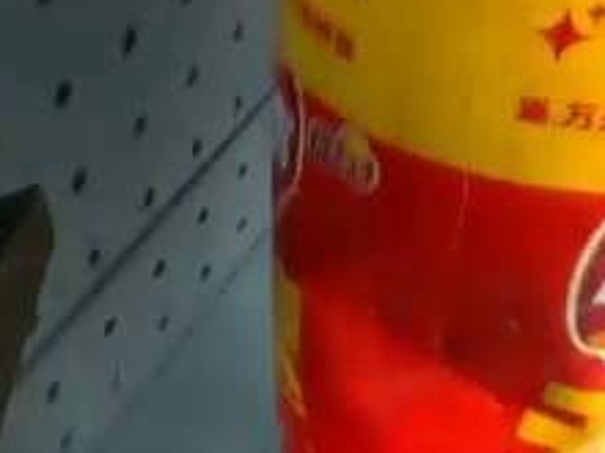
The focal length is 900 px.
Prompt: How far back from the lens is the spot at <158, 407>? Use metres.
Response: 0.27 metres

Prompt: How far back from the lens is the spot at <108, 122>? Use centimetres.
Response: 21 centimetres

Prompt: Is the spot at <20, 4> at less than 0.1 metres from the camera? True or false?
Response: False

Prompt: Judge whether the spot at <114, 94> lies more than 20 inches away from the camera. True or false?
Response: False

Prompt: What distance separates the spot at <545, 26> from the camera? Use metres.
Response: 0.09 metres

